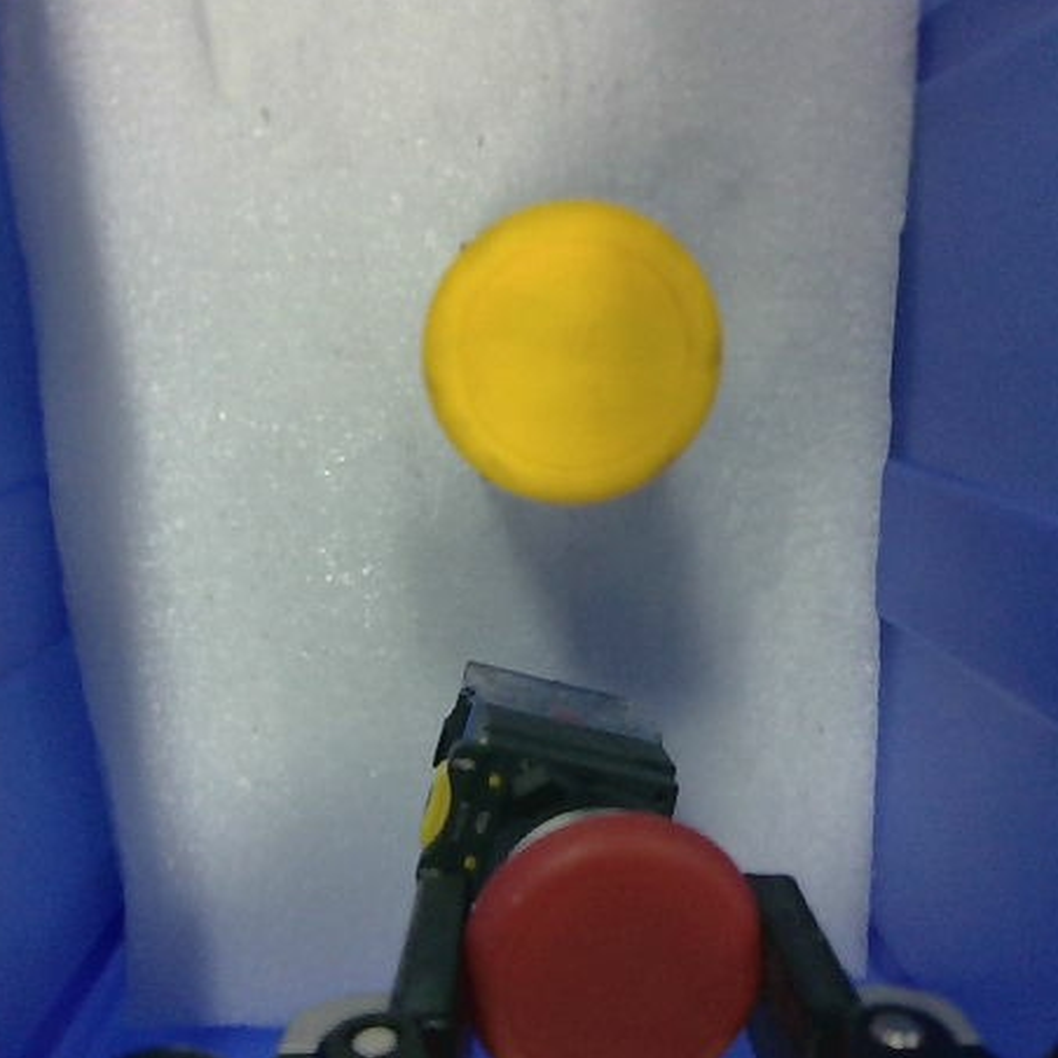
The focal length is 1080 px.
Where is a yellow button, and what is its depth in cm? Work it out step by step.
Location: (572, 340)
Edge pixels: (572, 202), (572, 504)
Size in pixels = 504 − 202 = 302 px
True size ≈ 4.4 cm
Depth = focal length × true size ÷ size in pixels = 1080 × 4.4 ÷ 302 = 15.7 cm
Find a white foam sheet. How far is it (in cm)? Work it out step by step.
Location: (256, 176)
Edge pixels: (55, 506), (876, 506)
Size in pixels = 876 − 55 = 821 px
True size ≈ 17.3 cm
Depth = focal length × true size ÷ size in pixels = 1080 × 17.3 ÷ 821 = 22.8 cm
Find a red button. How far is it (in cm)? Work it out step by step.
Location: (614, 939)
Edge pixels: (471, 979), (759, 941)
Size in pixels = √((759 − 471)² + (979 − 941)²) = 290 px
True size ≈ 3.6 cm
Depth = focal length × true size ÷ size in pixels = 1080 × 3.6 ÷ 290 = 13.4 cm
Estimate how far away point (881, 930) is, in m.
0.244
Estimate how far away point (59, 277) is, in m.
0.218
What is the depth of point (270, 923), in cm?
24.8
